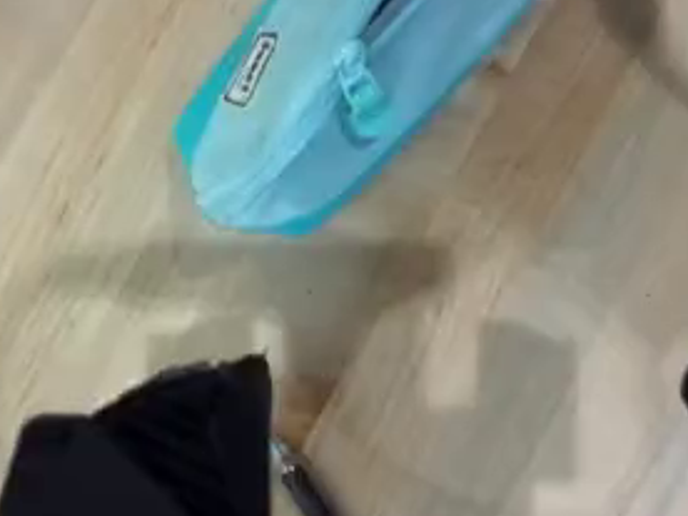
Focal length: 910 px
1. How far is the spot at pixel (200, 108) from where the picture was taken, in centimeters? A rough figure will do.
39
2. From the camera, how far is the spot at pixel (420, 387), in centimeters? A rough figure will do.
41
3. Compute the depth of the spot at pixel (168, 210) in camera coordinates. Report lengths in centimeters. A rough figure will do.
41
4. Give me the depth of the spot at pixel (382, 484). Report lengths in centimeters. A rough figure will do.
40
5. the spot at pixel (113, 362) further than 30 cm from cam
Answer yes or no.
yes
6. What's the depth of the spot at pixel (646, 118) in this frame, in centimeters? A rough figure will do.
43
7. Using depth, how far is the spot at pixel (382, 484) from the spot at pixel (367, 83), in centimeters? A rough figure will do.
18
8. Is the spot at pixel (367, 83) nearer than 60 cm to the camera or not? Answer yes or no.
yes
